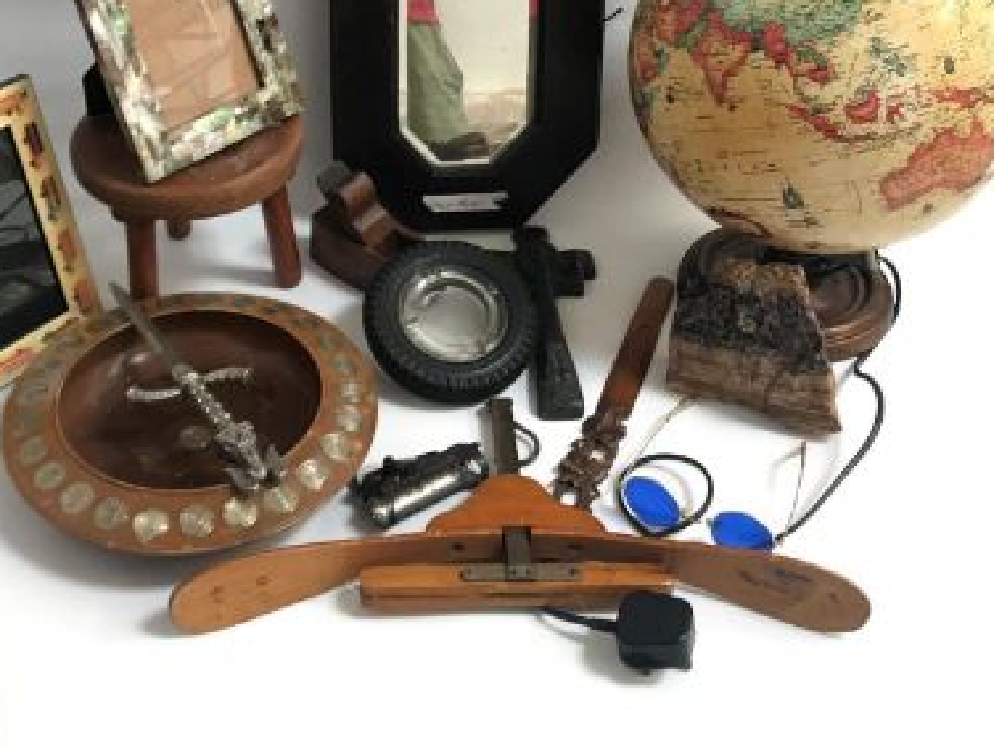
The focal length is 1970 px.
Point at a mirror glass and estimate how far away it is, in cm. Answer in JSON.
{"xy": [466, 25], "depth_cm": 153.0}
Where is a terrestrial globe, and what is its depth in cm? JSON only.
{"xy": [831, 56], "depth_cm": 129.2}
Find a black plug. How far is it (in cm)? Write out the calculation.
Position in the image: (646, 630)
Edges: (545, 609), (693, 638)
Size in the image = sqrt((693 - 545)^2 + (638 - 609)^2) = 151 px
Physical size ≈ 9.5 cm
Distance from the camera = focal length * physical size / size in the image = 1970 * 9.5 / 151 = 123.9 cm
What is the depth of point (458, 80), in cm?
155.0
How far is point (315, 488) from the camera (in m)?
1.315
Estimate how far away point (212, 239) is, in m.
1.608
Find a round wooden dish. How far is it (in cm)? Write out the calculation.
Position in the image: (170, 440)
Edges: (3, 456), (374, 390)
Size in the image = sqrt((374 - 3)^2 + (456 - 390)^2) = 377 px
Physical size ≈ 26.4 cm
Distance from the camera = focal length * physical size / size in the image = 1970 * 26.4 / 377 = 138.0 cm
